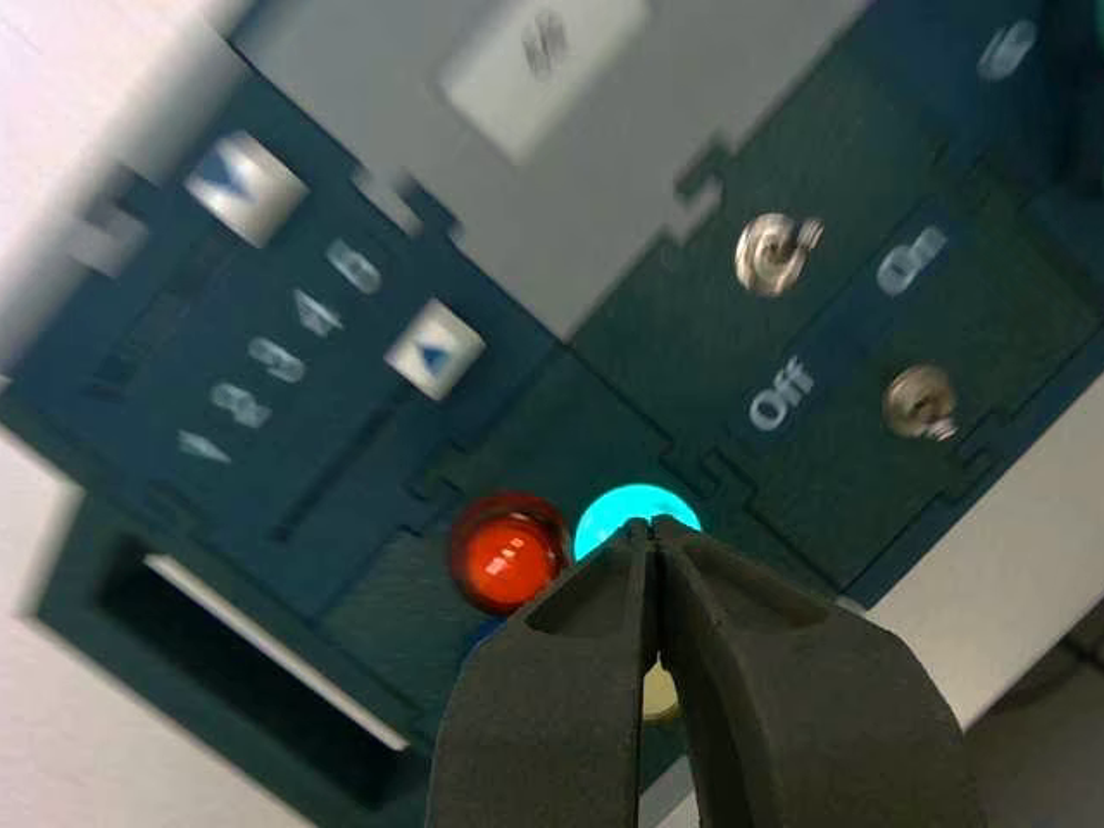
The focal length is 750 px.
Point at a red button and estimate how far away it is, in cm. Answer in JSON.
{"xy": [509, 547], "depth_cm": 18.4}
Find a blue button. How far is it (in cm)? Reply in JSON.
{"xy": [632, 501], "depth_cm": 19.1}
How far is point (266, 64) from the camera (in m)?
0.173
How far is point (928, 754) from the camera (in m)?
0.069
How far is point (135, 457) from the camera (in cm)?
18.5
